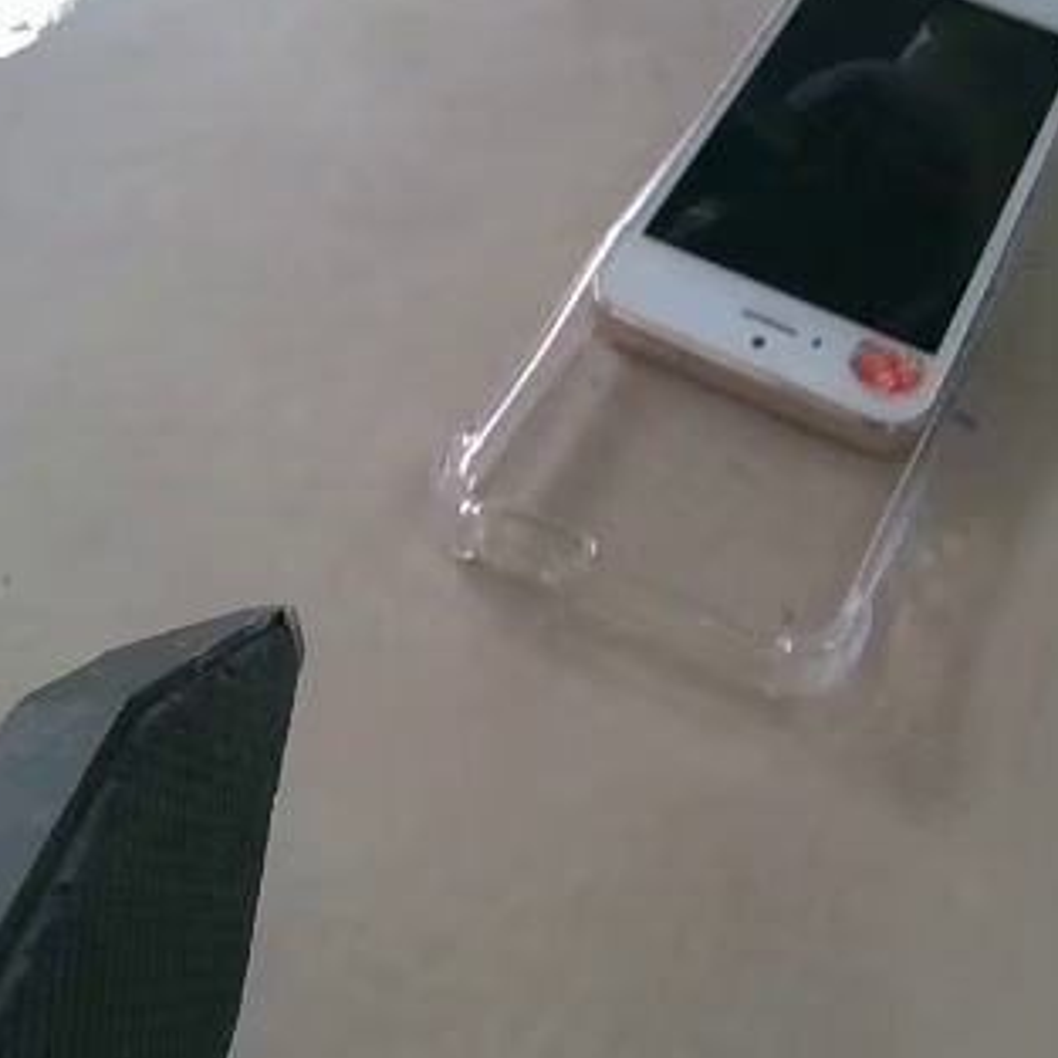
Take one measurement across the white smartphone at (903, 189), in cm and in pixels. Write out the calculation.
Actual size ≈ 5.1 cm
Edge pixels: (713, 107), (1008, 235)
Size in pixels = √((1008 - 713)² + (235 - 107)²) = 322 px
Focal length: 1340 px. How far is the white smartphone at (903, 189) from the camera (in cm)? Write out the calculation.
Depth = focal length × actual size / size in pixels = 1340 × 5.1 / 322 = 21.2 cm
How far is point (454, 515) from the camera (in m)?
0.179
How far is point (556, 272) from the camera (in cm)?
20.9
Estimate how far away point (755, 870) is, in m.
0.153
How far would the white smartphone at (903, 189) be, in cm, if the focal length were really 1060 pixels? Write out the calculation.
Depth = focal length × actual size / size in pixels = 1060 × 5.1 / 322 = 16.8 cm
